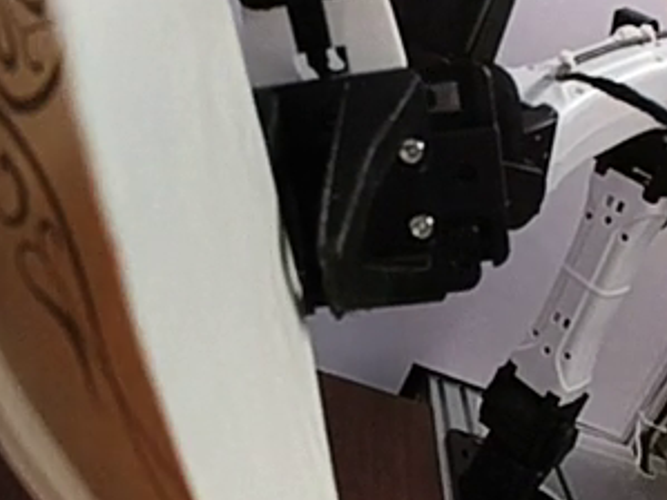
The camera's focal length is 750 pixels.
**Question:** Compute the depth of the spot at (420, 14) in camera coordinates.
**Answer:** 27.7 centimeters

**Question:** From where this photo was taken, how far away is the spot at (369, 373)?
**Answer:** 89.9 centimeters

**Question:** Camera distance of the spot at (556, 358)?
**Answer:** 59.1 centimeters

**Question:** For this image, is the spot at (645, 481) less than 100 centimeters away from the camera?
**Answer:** Yep

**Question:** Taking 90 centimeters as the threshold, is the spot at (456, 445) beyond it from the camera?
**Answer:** Nope

